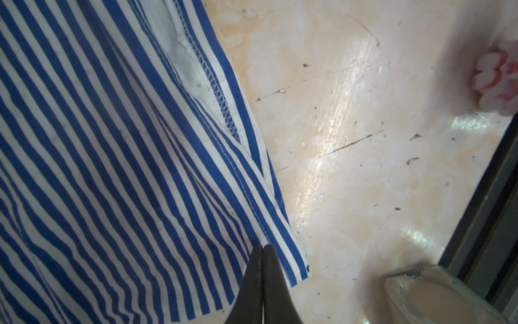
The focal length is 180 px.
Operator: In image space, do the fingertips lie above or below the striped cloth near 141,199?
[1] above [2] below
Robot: [2]
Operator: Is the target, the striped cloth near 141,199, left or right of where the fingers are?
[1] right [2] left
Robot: [2]
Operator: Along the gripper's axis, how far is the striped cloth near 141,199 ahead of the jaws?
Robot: 25 mm
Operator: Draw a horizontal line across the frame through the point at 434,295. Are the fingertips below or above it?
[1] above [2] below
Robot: [1]
